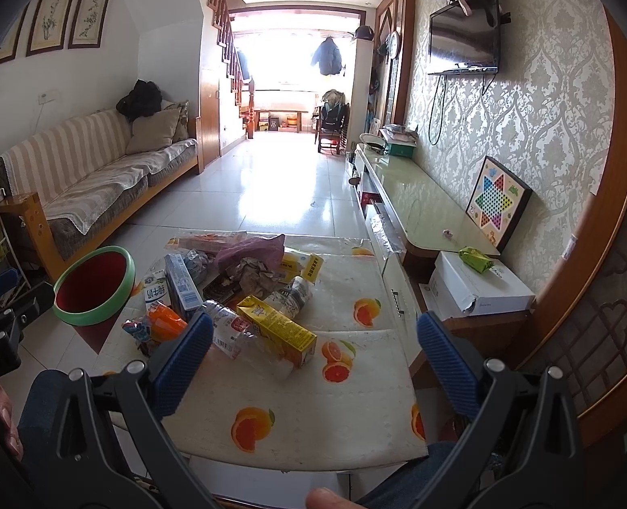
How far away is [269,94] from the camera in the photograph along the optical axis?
3933 millimetres

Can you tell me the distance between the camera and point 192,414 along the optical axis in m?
0.26

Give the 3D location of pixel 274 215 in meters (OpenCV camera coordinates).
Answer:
(-0.264, -0.261, 1.641)

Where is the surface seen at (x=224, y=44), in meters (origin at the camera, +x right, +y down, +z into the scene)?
(-1.071, -2.482, 2.017)

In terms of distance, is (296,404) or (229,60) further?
(229,60)

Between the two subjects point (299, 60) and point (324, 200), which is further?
point (299, 60)

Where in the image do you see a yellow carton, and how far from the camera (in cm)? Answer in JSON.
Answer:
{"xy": [276, 329], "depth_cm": 33.9}

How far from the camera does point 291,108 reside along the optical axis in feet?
13.65

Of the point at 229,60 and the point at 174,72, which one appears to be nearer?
the point at 174,72

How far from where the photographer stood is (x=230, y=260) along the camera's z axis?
0.46 meters

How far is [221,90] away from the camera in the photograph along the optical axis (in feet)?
7.71

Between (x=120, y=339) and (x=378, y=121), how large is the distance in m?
2.96

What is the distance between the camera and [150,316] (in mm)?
280

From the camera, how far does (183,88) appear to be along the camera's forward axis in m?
1.78

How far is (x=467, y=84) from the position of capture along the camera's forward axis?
86.6cm

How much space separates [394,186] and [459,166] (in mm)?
383

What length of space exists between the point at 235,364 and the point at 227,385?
0.04 meters

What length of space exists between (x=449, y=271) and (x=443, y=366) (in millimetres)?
654
